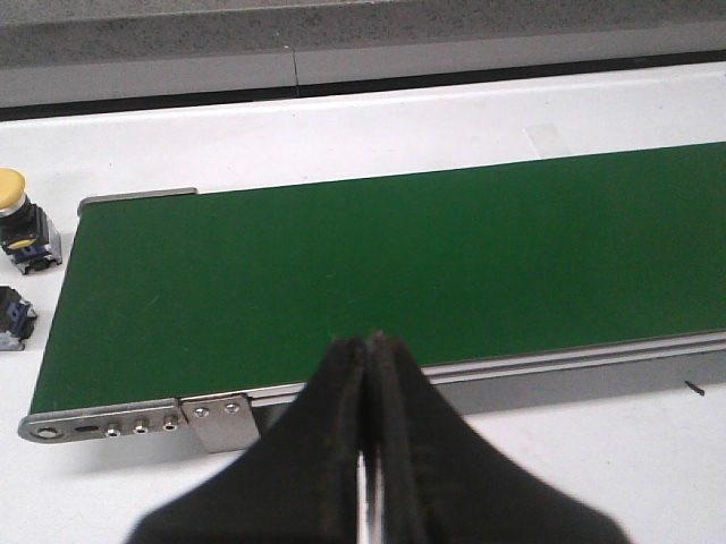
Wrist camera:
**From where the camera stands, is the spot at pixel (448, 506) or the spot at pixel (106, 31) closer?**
Pretty sure it's the spot at pixel (448, 506).

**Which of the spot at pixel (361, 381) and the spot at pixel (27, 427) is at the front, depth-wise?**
the spot at pixel (361, 381)

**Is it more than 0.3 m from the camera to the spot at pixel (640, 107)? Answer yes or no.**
Yes.

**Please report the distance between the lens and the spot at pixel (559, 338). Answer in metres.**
I'd estimate 0.307 m.

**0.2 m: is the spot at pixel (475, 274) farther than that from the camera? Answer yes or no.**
Yes.

